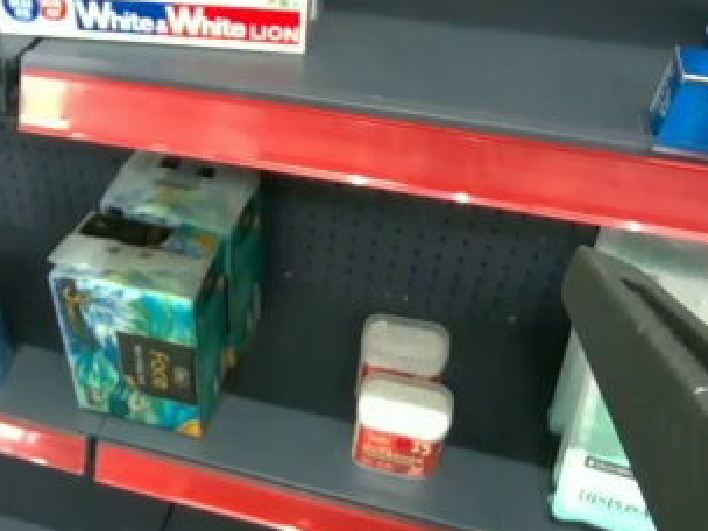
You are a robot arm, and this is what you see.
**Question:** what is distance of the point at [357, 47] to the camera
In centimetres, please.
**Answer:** about 50.7 cm

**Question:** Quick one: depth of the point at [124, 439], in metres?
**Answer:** about 0.689 m

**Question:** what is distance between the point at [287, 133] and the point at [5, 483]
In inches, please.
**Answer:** about 30.8 in

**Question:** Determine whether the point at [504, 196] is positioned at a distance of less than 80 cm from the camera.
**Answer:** yes

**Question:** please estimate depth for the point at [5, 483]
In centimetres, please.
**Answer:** about 97.7 cm

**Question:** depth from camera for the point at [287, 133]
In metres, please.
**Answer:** about 0.449 m

